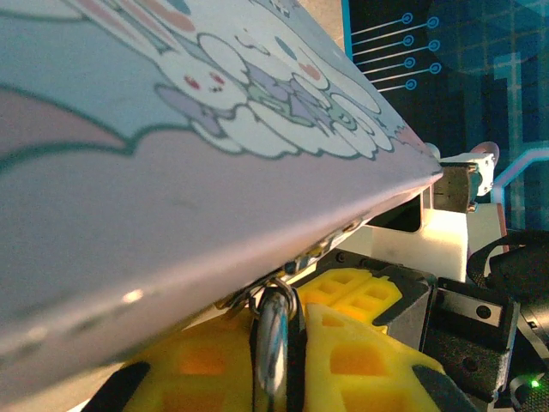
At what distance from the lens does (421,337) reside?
0.470 ft

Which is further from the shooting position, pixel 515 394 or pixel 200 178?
pixel 515 394

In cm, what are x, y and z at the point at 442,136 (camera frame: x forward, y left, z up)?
(55.1, -27.9, 11.5)

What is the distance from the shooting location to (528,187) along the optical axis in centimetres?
49.8

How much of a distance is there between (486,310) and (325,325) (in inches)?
4.25

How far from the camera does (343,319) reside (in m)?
0.080

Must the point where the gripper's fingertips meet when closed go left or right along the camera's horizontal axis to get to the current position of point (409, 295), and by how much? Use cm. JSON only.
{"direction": "right", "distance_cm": 5.4}

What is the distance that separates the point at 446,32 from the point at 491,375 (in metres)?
0.559

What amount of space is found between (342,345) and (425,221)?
0.116m

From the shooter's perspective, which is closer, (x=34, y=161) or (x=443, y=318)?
(x=34, y=161)

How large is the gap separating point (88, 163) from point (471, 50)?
628 mm

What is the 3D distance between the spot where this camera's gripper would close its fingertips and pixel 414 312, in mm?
67

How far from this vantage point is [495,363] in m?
0.138

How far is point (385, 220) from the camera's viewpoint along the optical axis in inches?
6.97

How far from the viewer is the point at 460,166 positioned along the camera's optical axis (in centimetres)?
14.9

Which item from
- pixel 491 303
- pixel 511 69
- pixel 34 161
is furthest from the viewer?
pixel 511 69

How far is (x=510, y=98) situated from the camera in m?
0.498

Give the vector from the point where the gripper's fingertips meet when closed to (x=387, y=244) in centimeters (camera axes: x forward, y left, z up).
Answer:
(9.1, -6.1, 1.3)

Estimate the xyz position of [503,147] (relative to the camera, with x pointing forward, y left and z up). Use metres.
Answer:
(0.509, -0.353, 0.090)

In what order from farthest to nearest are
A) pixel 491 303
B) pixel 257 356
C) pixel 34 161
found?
1. pixel 491 303
2. pixel 257 356
3. pixel 34 161

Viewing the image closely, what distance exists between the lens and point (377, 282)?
0.481ft

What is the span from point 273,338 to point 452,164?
129mm

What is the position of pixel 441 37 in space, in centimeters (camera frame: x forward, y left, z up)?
(53.6, -27.1, 27.3)

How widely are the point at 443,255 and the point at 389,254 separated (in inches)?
1.08

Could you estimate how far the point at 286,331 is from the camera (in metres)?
0.067

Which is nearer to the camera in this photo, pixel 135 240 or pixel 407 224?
pixel 135 240

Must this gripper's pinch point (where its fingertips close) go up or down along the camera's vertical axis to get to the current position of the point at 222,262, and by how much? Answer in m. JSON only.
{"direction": "up", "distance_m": 0.026}
